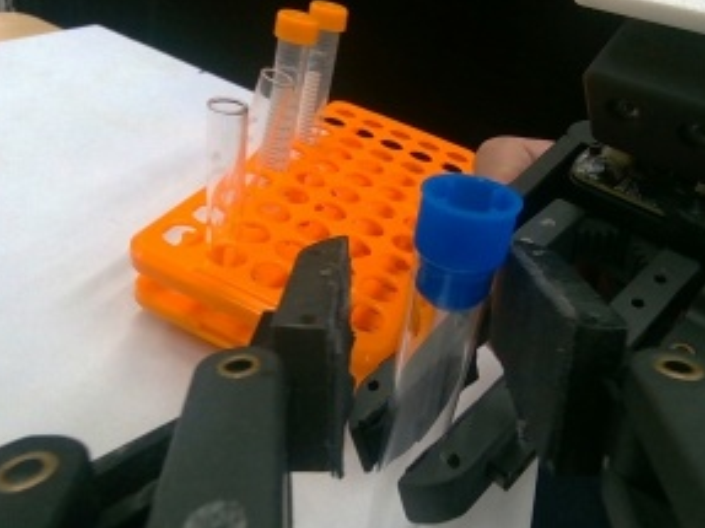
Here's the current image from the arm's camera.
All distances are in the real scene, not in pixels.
Q1. If I drew a straight line from pixel <467, 467> to pixel <106, 345>, how long would it be? No need to be exact.
A1. Approx. 19 cm.

Q2. What depth would a depth sensor at the camera report for pixel <67, 512>? No need to be exact.
A2. Approx. 5 cm.

Q3. Determine whether pixel <401, 109> is located at a distance greater than 200 cm from the camera. True or false?
A3. False.

Q4. Give me the depth of pixel <467, 467>. No need to be exact.
A4. Approx. 10 cm.

